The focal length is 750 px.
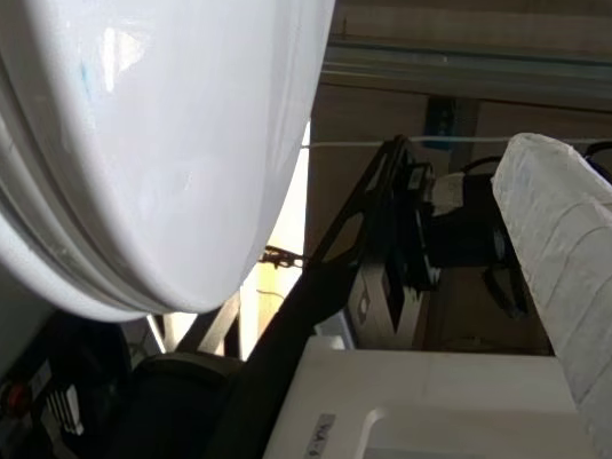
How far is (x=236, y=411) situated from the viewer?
453 millimetres

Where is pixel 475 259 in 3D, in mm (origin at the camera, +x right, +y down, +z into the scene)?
(146, 26, 706)

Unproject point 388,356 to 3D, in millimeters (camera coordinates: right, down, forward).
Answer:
(50, 81, 497)

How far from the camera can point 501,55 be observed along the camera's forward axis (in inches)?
51.60

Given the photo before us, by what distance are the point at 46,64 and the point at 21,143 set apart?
2.6 centimetres

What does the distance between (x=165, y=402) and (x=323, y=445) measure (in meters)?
0.138

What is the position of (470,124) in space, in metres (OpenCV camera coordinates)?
(0.283, -0.188, 1.390)

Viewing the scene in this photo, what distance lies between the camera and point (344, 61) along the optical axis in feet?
4.474

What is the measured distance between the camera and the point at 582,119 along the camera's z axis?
4.394 ft

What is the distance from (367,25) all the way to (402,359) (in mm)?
972

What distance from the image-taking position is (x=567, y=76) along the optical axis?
129.5 centimetres

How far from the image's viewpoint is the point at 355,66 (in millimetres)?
1368

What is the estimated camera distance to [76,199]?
0.618 ft

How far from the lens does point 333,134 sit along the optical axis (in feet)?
4.757

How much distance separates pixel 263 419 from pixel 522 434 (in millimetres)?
146

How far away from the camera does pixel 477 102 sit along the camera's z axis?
1362mm
